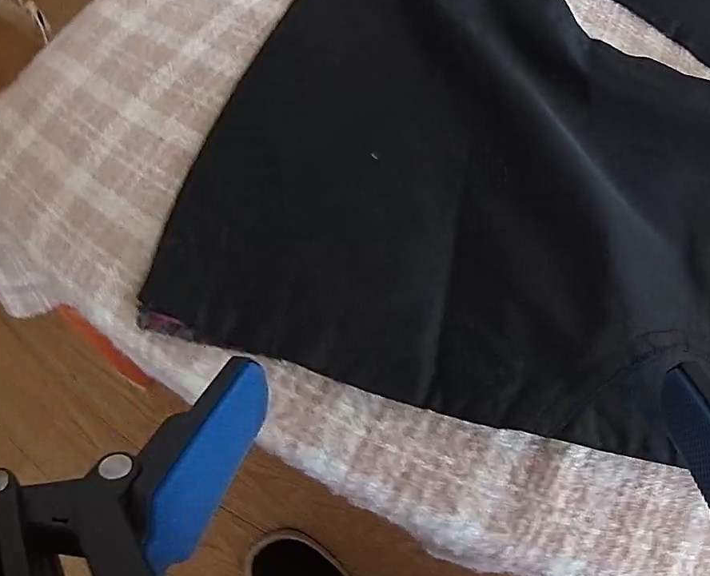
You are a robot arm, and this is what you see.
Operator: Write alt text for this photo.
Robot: A black garment lies on a fluffy pink-and-white checked blanket, with blue-padded gripper jaws in front.
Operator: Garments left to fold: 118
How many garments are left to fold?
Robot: There are 118 garments left to fold.
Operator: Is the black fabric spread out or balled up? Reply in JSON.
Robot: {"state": "spread out"}
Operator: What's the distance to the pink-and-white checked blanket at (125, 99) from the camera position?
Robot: The distance from the camera to the pink-and-white checked blanket at (125, 99) comes out to 19.0cm.
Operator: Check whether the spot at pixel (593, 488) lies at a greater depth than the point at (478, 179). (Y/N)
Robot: N
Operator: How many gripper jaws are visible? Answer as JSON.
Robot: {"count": 2}
